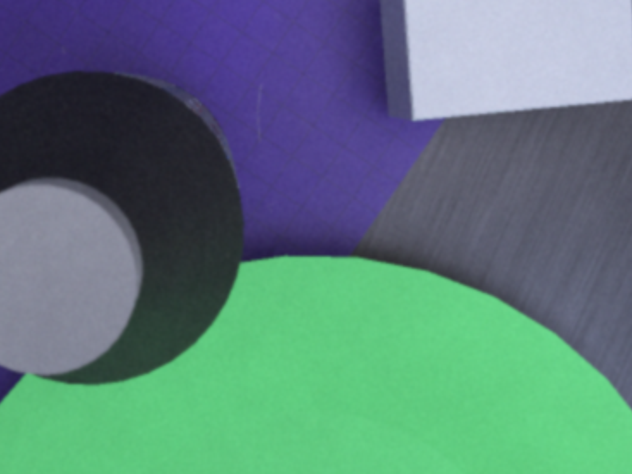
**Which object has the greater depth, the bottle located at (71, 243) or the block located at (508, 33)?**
Between the bottle located at (71, 243) and the block located at (508, 33), the more distant from the lens is the block.

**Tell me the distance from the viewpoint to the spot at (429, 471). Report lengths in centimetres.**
The distance from the camera to the spot at (429, 471) comes out to 38.8 cm.

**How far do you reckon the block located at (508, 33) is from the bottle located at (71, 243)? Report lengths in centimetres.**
Taking depth into account, the block located at (508, 33) and the bottle located at (71, 243) are 19.1 cm apart.

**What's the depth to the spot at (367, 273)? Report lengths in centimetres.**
The depth of the spot at (367, 273) is 36.1 cm.

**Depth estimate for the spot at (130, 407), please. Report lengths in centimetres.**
The distance between the lens and the spot at (130, 407) is 37.0 cm.

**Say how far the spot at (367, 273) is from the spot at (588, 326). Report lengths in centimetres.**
The estimated distance from the spot at (588, 326) to the spot at (367, 273) is 8.2 cm.

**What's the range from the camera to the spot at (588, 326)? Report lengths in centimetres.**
The estimated depth of the spot at (588, 326) from the camera is 39.1 cm.

